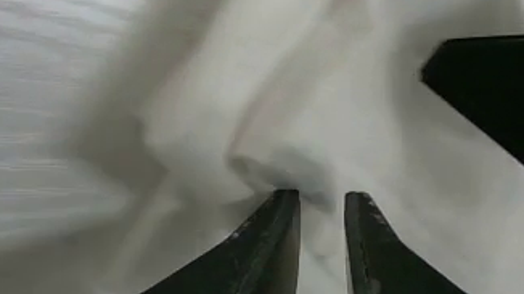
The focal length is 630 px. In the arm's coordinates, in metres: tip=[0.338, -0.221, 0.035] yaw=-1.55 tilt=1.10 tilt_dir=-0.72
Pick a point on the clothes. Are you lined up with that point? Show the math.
Clothes: at (351, 47)
Where the gripper would land, going straight down: (244, 190)
Offset right in the image ≈ 0.019 m
Offset up in the image ≈ 0.037 m
Image right, in the arm's axes = (cos(yaw), sin(yaw)) = (cos(-1.55), sin(-1.55)) = (0.021, -1.000)
Image up, in the arm's axes = (-sin(yaw), cos(yaw)) = (1.000, 0.021)
Move = offset right × image right + offset up × image up = 0.019 × (0.021, -1.000) + 0.037 × (1.000, 0.021) = (0.037, -0.018) m
New position = tip + move = (0.338, -0.221) + (0.037, -0.018) = (0.375, -0.239) m
Distance to move = √(0.037² + (-0.018)²) = 0.041 m
Lined up (within 0.02 m)? 0.041 ≥ 0.02, so no
